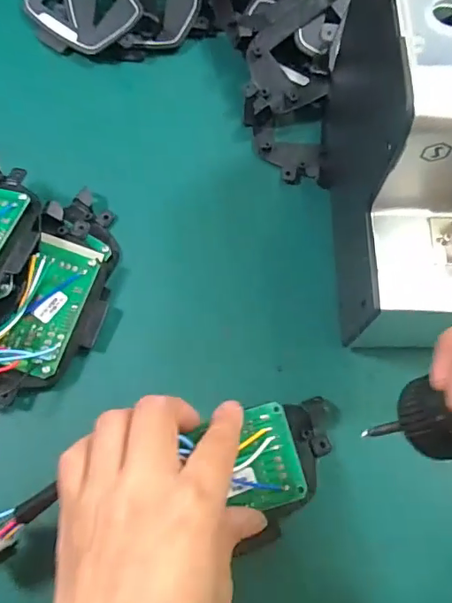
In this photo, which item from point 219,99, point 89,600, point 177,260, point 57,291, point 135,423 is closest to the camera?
point 89,600

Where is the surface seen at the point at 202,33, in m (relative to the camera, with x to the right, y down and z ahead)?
(-0.018, -0.208, 0.378)

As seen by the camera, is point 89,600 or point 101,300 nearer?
point 89,600

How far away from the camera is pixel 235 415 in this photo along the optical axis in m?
0.251

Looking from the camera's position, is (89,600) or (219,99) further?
(219,99)

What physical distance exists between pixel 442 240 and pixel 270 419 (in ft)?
0.409

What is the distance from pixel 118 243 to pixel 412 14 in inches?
8.29

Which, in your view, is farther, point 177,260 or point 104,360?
point 177,260

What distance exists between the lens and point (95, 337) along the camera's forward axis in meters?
0.301

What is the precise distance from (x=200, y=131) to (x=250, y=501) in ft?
0.839

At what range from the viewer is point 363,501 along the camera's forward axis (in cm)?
27.3

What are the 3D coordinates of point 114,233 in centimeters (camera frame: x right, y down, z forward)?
(-7.4, -4.5, 32.7)

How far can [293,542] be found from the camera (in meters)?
0.265

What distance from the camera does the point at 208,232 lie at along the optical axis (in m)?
0.341

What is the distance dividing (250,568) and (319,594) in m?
0.039

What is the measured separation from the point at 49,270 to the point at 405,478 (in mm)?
238

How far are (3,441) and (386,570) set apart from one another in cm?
22.4

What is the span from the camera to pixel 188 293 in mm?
325

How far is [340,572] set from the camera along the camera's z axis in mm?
263

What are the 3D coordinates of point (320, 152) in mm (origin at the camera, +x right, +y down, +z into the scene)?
(67, -105, 343)

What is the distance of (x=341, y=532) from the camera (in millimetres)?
269

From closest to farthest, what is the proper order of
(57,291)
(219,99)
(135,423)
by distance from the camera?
(135,423) → (57,291) → (219,99)

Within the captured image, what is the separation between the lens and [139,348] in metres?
0.305
